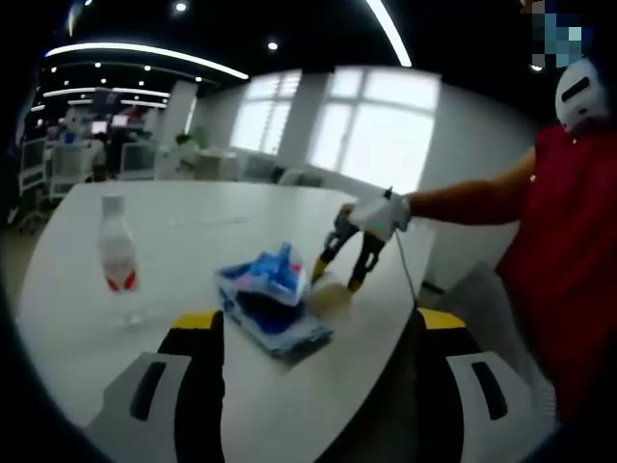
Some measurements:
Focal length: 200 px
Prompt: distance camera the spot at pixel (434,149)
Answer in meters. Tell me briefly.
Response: Maybe 2.06 metres.

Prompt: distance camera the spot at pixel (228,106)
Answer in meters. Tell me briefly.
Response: Maybe 4.18 metres.

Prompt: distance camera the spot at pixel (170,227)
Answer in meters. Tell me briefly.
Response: Maybe 0.45 metres.

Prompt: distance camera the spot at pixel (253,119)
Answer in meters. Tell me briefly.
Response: Maybe 3.74 metres.

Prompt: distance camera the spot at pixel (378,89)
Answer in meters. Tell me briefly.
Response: Maybe 2.33 metres.

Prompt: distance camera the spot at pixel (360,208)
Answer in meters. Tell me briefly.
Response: Maybe 0.31 metres.

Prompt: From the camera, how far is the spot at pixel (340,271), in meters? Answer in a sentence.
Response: It's about 0.51 metres away.

